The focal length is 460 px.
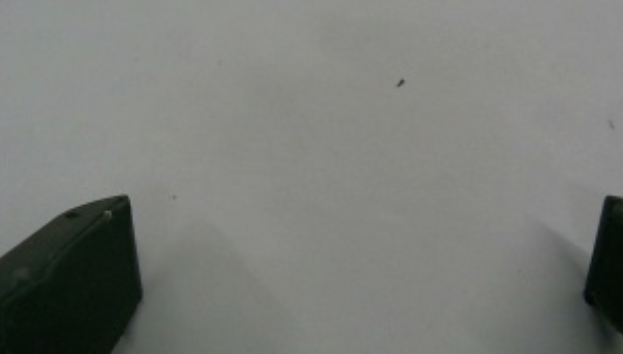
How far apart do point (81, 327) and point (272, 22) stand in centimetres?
9.4

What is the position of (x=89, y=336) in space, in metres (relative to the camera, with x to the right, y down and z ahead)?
(-0.034, 0.024, 0.069)

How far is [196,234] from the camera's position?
10.2cm

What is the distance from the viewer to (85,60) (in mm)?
126

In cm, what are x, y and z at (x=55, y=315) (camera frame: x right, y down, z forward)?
(-3.5, 1.9, 6.2)

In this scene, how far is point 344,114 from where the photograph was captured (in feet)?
0.379

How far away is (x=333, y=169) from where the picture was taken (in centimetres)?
10.9

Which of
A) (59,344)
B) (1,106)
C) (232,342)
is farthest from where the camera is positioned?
(1,106)

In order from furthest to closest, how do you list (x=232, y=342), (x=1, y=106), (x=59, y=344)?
1. (x=1, y=106)
2. (x=232, y=342)
3. (x=59, y=344)

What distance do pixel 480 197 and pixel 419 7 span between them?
0.199ft

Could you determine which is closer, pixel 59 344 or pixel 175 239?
pixel 59 344

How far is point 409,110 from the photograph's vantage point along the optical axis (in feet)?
0.380

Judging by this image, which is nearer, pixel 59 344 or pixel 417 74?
pixel 59 344

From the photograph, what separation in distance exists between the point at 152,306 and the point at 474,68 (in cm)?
9.8

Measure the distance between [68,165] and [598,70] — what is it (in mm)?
138

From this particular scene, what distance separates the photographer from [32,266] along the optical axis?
61 millimetres

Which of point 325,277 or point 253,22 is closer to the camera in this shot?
point 325,277

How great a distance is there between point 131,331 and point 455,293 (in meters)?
0.067

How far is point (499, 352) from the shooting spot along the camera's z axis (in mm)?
89

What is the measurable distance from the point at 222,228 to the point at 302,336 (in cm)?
2.9

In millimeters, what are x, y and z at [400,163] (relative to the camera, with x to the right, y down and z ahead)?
(21, -3, 109)

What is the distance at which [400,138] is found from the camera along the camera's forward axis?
0.112 m

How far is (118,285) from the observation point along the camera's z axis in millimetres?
78
